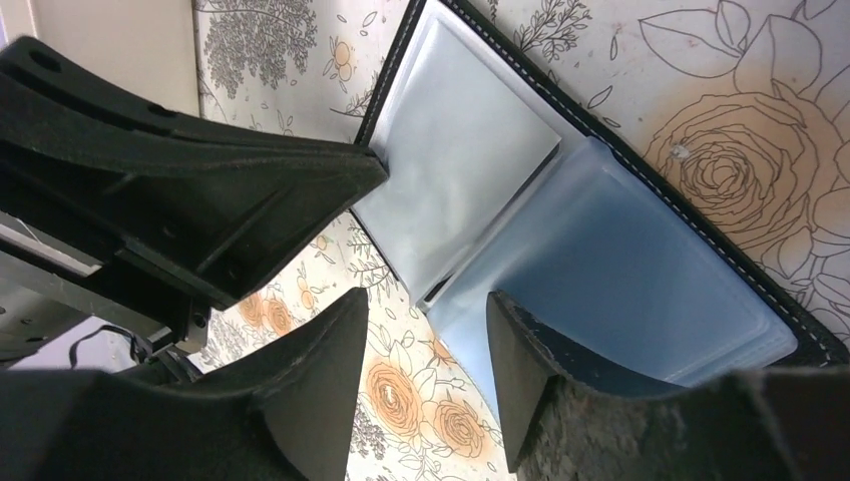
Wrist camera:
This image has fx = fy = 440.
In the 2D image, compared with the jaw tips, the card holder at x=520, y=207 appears higher.
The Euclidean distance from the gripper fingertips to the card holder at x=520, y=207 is 0.044 meters.
